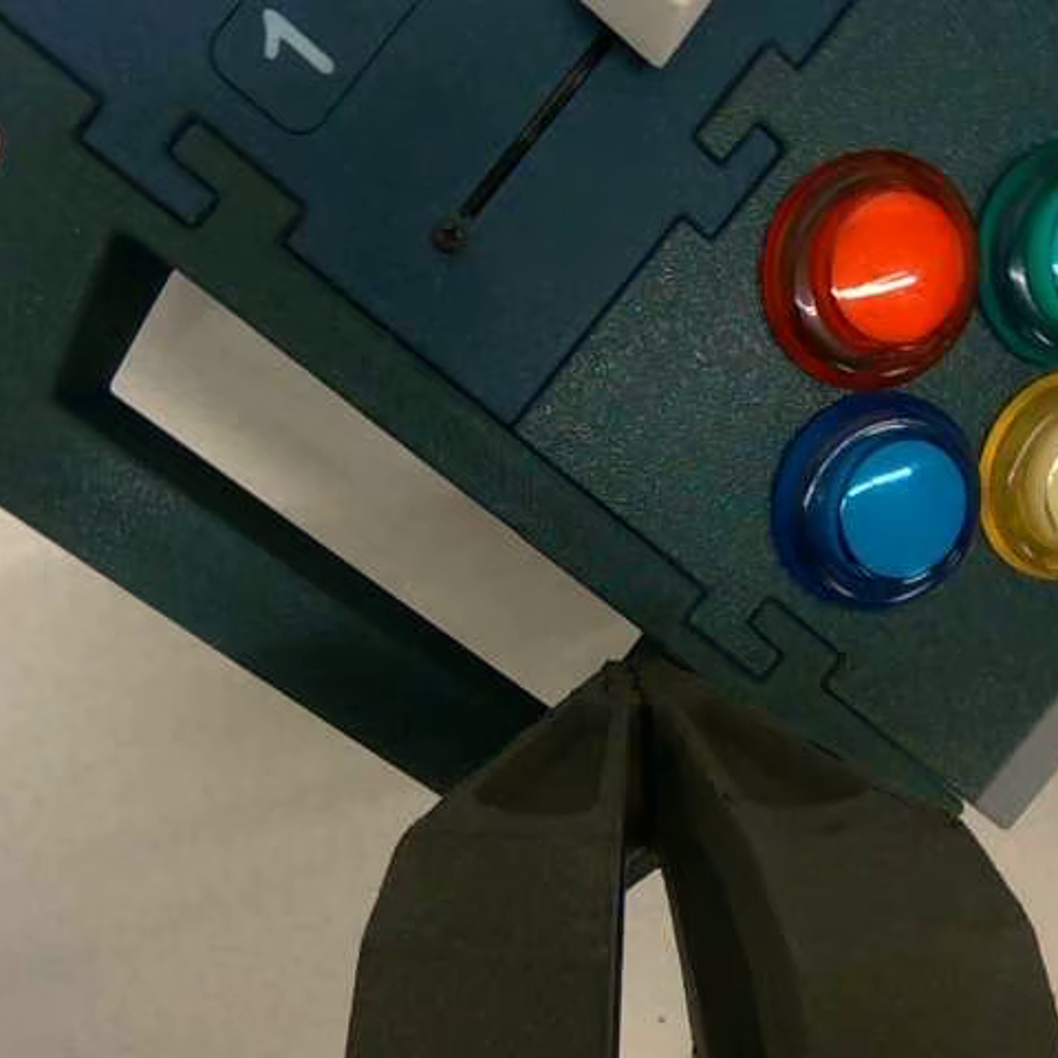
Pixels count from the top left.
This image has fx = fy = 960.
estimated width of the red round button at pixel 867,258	3 cm.
